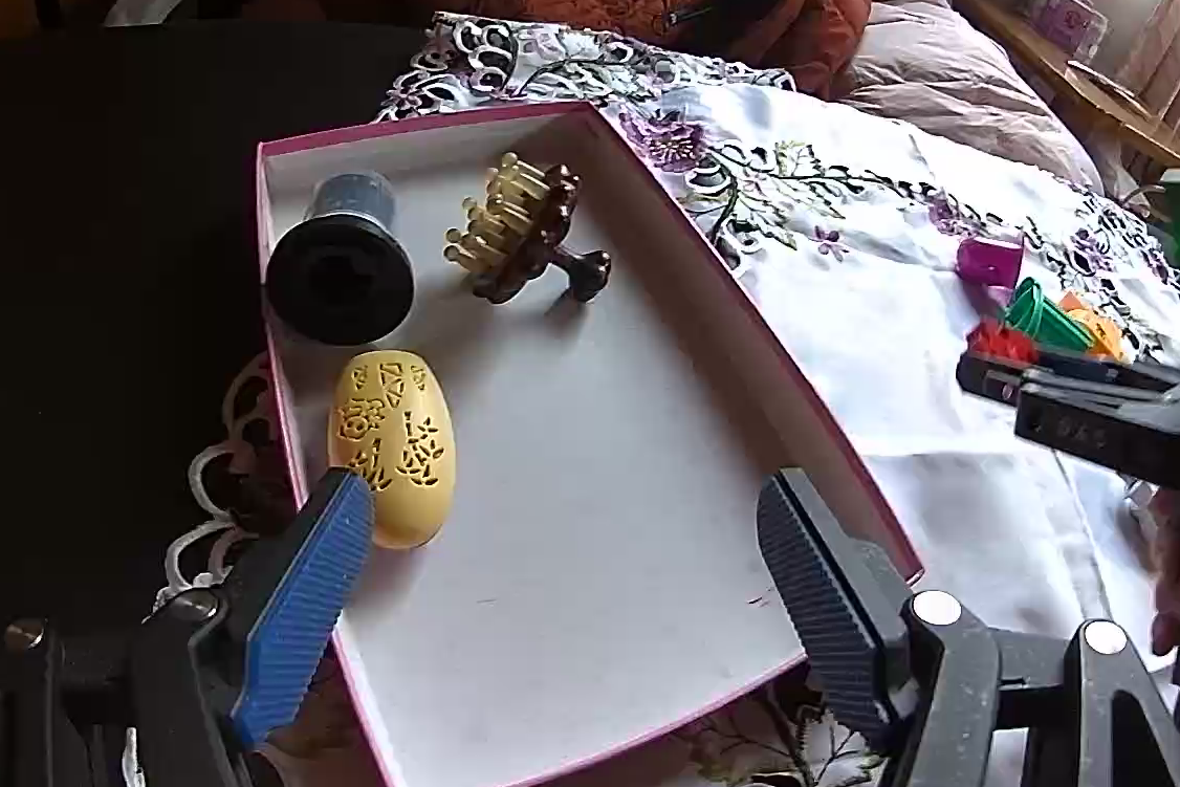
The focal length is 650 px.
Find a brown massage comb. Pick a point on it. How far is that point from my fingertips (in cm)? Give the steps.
Where the fingertips would meet: at (562, 467), depth ≈ 13.1 cm
Brown massage comb: at (510, 237), depth ≈ 25.4 cm
Forward = object depth - fingertip depth = 25.4 - 13.1 = 12.3 cm
Right of the fingertips ≈ -2.0 cm
Down from the fingertips ≈ -5.9 cm
Distance = sqrt(forward^2 + right^2 + down^2) = sqrt(12.3^2 + (-2.0)^2 + (-5.9)^2) = 13.8 cm
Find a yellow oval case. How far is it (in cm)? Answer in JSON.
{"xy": [388, 421], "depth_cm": 20.3}
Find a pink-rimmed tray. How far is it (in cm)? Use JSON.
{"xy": [591, 602], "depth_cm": 19.9}
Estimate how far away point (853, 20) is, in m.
0.679
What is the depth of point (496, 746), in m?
0.161
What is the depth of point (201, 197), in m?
0.308
